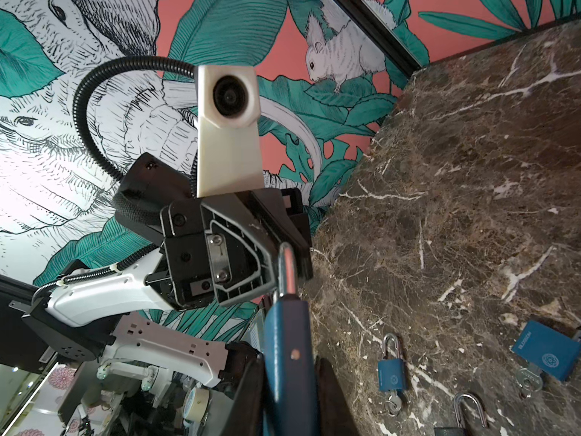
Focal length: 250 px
Q1. Is the blue padlock at x=286, y=337 set back farther from the camera than the spot at pixel x=458, y=425?
A1. no

Q2. is the camera less than 7.4 cm away from the spot at pixel x=256, y=85
A2. no

Q3. Tell me the distance between the spot at pixel x=458, y=425 and the blue padlock at x=286, y=337.
A3. about 29.9 cm

Q4. Compared with the spot at pixel x=143, y=178, is the spot at pixel x=24, y=134 farther from the camera?
A4. yes

